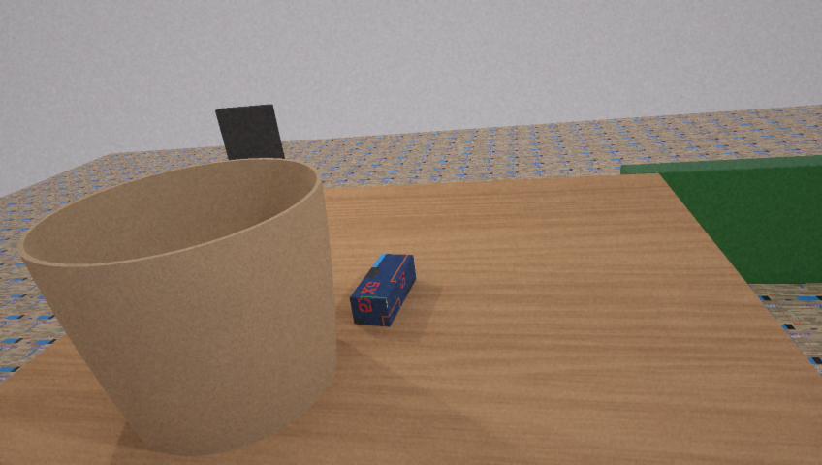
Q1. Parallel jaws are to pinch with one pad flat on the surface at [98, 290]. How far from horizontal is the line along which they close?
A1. 2°

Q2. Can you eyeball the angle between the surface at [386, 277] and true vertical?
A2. 90°

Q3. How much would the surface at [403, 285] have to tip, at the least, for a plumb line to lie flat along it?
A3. 0°

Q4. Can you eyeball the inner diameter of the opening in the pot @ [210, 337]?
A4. 20.3 cm

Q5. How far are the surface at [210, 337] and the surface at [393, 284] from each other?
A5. 21.3 cm

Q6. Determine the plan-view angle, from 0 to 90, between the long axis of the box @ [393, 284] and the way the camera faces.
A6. 20°

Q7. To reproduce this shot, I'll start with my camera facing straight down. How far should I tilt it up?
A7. 66°

